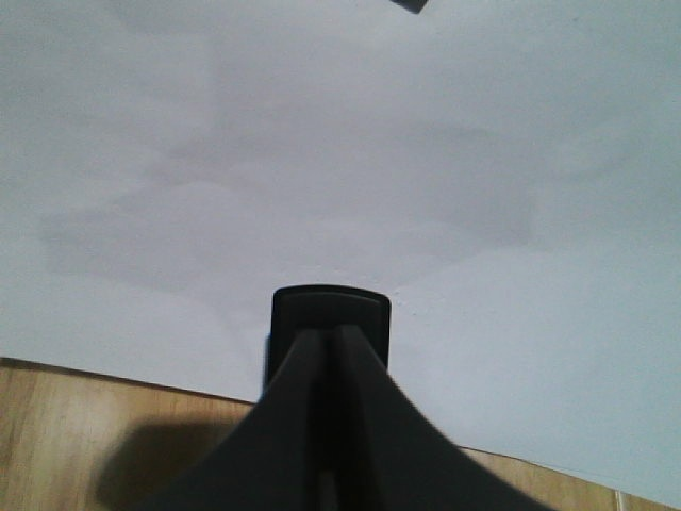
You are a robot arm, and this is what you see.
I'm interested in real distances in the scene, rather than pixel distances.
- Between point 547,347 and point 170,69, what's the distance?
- About 22 cm
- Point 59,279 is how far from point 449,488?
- About 21 cm
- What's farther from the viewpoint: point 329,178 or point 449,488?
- Point 329,178
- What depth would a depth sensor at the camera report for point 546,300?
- About 22 cm
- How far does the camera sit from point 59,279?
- About 23 cm
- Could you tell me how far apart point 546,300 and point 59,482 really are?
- About 21 cm
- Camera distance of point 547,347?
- About 22 cm
